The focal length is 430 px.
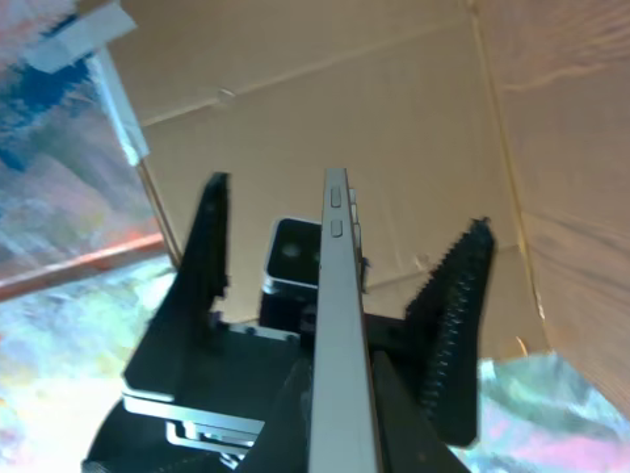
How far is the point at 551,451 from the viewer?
0.82 metres

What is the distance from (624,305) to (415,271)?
1.065 ft

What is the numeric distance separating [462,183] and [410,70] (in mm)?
201

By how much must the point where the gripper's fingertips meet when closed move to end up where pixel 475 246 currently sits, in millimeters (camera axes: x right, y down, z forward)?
(51, -31, 45)

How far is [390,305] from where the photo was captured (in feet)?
2.49

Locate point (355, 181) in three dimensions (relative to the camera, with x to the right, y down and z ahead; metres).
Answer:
(0.067, -0.091, 0.707)

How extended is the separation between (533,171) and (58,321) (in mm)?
848

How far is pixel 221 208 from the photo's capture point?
0.15 m

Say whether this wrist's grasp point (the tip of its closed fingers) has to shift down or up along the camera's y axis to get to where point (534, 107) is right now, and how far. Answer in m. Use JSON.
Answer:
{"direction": "up", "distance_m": 0.203}

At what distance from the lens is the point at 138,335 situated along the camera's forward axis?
0.79 meters

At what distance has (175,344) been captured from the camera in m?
0.15

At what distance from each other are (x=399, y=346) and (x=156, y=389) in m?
0.10

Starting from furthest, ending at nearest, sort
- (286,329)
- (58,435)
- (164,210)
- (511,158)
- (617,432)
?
(58,435)
(617,432)
(164,210)
(511,158)
(286,329)

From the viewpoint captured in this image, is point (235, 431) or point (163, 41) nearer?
point (235, 431)

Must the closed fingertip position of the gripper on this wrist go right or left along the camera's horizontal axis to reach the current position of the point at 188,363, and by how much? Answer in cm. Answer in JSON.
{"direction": "left", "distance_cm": 5.1}

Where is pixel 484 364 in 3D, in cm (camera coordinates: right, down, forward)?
(31.8, 23.9, 78.5)

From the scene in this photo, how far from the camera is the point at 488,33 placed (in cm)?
61.6

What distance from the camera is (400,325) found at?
8.09 inches

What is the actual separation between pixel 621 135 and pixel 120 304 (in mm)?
781

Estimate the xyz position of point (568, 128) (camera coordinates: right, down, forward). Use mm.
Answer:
(291, -124, 474)

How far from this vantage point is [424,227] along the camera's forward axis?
0.72 metres

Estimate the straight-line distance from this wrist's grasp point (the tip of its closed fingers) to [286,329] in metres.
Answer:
0.14

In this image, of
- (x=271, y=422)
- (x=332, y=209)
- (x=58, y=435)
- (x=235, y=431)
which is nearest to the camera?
(x=271, y=422)

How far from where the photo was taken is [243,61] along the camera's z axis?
67.1cm

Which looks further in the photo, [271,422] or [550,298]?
[550,298]

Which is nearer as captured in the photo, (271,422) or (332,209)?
(271,422)

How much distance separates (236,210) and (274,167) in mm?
99
